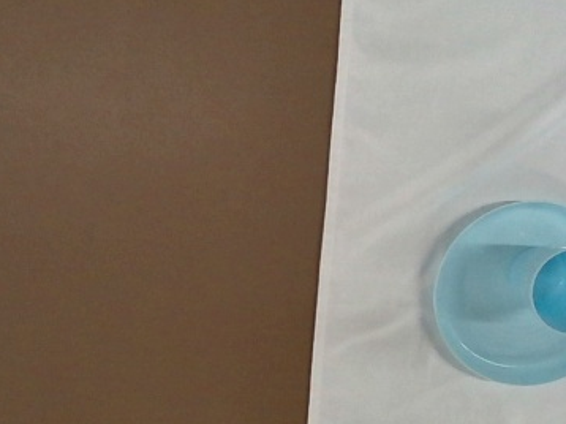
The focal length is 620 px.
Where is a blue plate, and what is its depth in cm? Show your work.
Position in the image: (509, 348)
Opposite edges: (528, 203), (528, 383)
Apparent span = 383 - 203 = 180 px
Physical span ≈ 18.2 cm
Depth = focal length * physical span / apparent span = 620 * 18.2 / 180 = 62.7 cm
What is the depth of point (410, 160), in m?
0.597
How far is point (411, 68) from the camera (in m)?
0.583
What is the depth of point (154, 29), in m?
0.586
